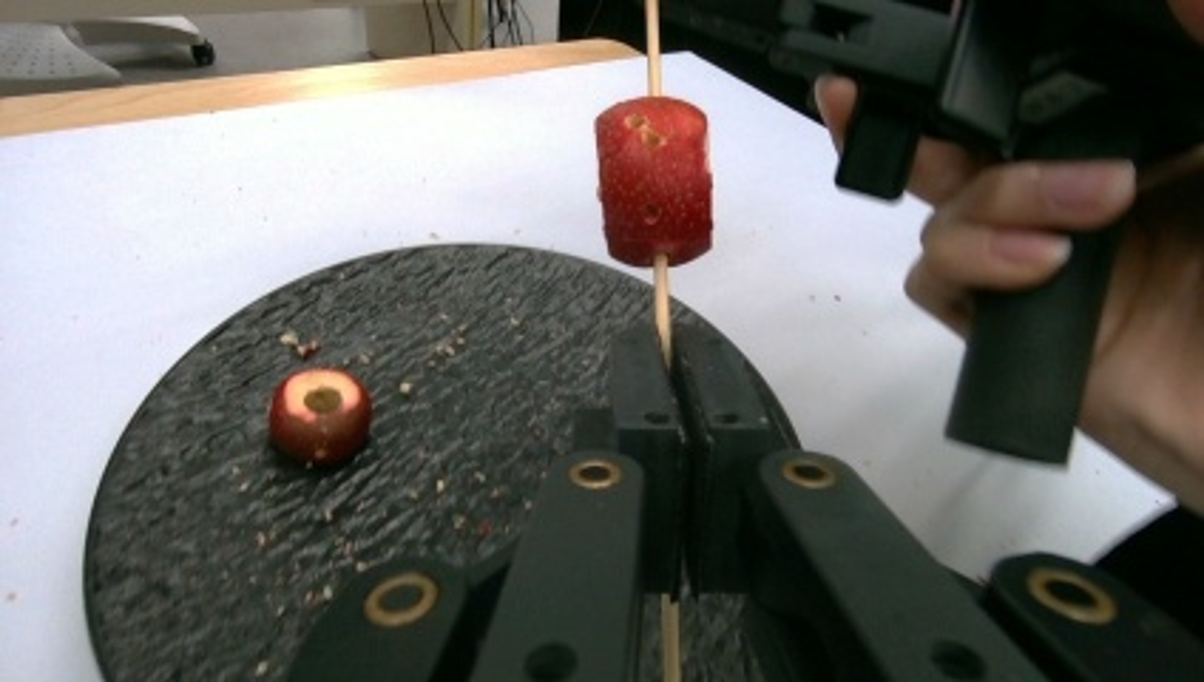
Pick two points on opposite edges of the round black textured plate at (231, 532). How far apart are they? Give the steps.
Physical span ~ 20.0 cm
Edges: (87, 597), (626, 276)
Apparent span = sqrt((626 - 87)**2 + (597 - 276)**2) = 627 px
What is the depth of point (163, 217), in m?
0.28
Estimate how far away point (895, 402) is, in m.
0.27
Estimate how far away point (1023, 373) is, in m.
0.13
